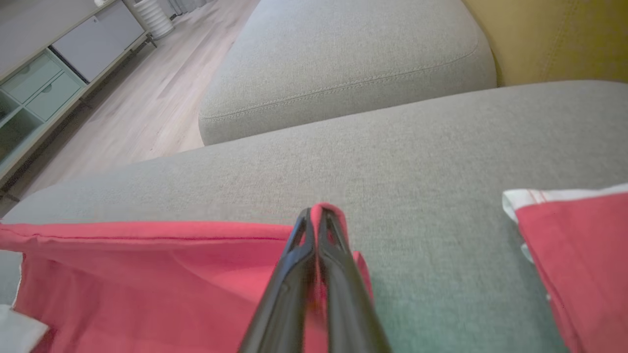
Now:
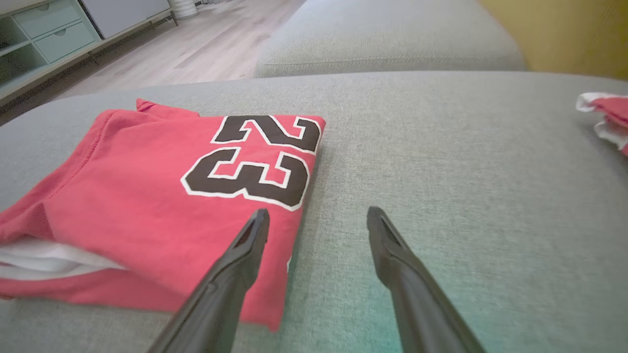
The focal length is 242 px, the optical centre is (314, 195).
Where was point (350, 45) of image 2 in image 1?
[282, 81]
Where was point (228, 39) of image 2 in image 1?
[204, 53]
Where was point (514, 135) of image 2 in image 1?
[411, 264]
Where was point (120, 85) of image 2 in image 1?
[112, 128]
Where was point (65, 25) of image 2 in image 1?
[50, 80]
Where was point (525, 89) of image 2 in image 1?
[452, 153]
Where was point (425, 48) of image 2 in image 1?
[363, 68]
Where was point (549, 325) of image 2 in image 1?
out of view
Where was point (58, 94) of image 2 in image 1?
[62, 148]
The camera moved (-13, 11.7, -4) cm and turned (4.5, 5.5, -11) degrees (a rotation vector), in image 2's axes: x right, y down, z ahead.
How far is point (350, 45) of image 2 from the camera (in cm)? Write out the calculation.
Match in image 1: (282, 81)
Lens distortion: small
With the camera's turn undone = (282, 81) rotated by (-4.5, -5.5, 11) degrees = (280, 96)
Shift in x = 280 - 350 = -70 px
Pixels from centre = 280 - 314 = -34 px
Depth = (focal length × move right - pixels from centre × move ahead) / shift = (242 × (-13) - (-34) × (-4)) / (-70) = (-3146 - 136) / (-70) = -3282 / (-70) = 46.9 cm
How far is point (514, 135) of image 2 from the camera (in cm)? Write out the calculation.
Match in image 1: (411, 264)
Lens distortion: small
With the camera's turn undone = (411, 264) rotated by (-4.5, -5.5, 11) degrees = (371, 298)
Shift in y = 298 - 135 = 163 px
Pixels from centre = 298 - 195 = 103 px
Depth = (focal length × move down - pixels from centre × move ahead) / shift = (242 × 11.7 - 103 × (-4)) / 163 = (2831.4 - (-412)) / 163 = 3243.4 / 163 = 19.9 cm
